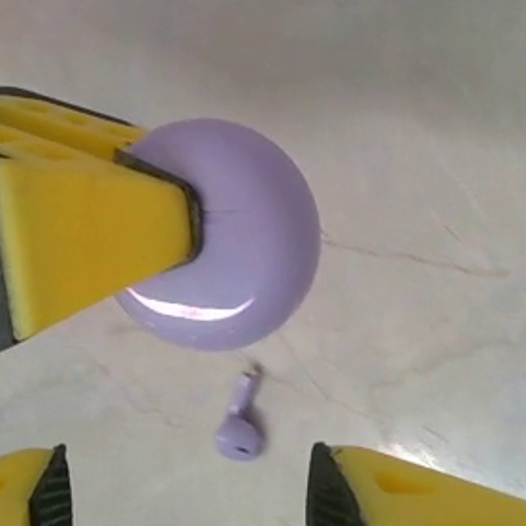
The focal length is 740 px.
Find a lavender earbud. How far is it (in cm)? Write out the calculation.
Location: (242, 440)
Endpoints: (239, 383), (239, 459)
Size in the image = 459 - 383 = 76 px
Actual size ~ 2.7 cm
Depth = focal length * actual size / size in the image = 740 * 2.7 / 76 = 26.3 cm
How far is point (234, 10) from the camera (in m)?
0.290
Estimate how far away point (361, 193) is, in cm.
23.8
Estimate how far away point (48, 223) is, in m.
0.135
